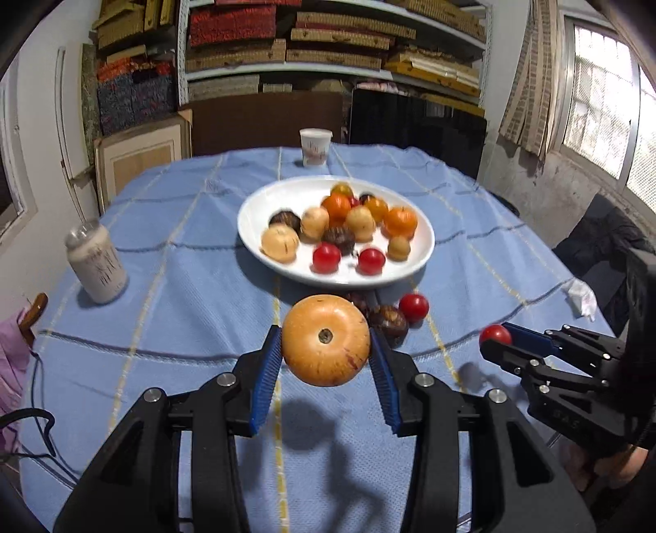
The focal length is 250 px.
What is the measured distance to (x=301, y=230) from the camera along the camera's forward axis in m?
0.325

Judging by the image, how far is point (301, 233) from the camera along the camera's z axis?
0.329 meters

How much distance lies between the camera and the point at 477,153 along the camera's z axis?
139.1 centimetres

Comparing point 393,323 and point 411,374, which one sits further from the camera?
point 393,323

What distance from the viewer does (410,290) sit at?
27.8 centimetres

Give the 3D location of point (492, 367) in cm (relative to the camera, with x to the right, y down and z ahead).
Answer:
(17.0, 9.9, 20.0)

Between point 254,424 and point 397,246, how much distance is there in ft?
0.864

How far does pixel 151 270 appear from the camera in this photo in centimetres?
27.1

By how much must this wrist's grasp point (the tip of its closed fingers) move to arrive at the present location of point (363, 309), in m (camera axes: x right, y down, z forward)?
(0.036, 0.001, 0.097)

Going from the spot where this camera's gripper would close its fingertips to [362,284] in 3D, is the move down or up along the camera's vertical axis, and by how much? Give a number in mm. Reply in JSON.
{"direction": "up", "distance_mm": 22}

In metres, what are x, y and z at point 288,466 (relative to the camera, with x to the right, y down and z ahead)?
(-0.025, 0.138, 0.137)

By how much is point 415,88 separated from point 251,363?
5.746 ft

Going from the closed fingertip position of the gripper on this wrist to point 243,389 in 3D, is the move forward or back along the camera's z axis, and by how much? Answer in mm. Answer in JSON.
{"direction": "back", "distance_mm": 58}

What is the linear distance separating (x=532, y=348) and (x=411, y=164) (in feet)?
2.018

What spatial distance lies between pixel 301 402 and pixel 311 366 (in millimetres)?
104

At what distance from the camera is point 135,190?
0.433m

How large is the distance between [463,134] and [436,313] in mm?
1604

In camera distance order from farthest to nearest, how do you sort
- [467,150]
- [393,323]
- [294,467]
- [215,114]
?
1. [467,150]
2. [215,114]
3. [393,323]
4. [294,467]

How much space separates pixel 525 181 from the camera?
3.803 ft

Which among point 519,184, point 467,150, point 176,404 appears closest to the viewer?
point 176,404

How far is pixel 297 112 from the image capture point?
115.0 centimetres

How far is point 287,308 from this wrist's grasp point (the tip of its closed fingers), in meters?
0.123

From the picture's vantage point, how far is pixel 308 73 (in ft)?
3.578

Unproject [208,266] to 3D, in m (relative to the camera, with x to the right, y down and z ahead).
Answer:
(-0.141, -0.005, 0.284)

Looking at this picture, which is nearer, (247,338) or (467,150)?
(247,338)

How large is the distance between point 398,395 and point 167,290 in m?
0.272

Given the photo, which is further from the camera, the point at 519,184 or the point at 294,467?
the point at 519,184
